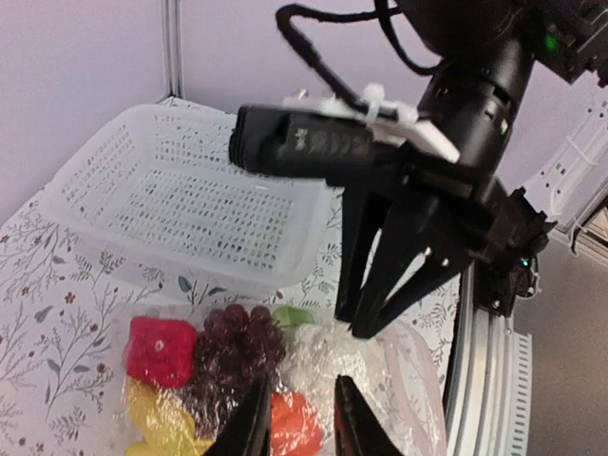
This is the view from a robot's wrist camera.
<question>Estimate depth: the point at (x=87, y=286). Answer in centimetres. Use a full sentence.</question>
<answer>From the lens, the point at (x=87, y=286) is about 35.8 cm away.</answer>
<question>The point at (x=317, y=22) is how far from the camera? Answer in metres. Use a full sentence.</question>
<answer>The point at (x=317, y=22) has a depth from the camera of 0.528 m.</answer>
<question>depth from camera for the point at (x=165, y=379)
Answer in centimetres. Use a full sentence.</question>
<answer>Seen from the camera, the point at (x=165, y=379) lies at a depth of 24.0 cm.</answer>
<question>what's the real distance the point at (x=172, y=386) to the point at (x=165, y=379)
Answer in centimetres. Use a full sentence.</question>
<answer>The vector from the point at (x=172, y=386) to the point at (x=165, y=379) has a length of 0.9 cm.</answer>
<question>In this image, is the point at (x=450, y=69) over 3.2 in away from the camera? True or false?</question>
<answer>True</answer>
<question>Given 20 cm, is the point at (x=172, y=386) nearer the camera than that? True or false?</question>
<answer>False</answer>
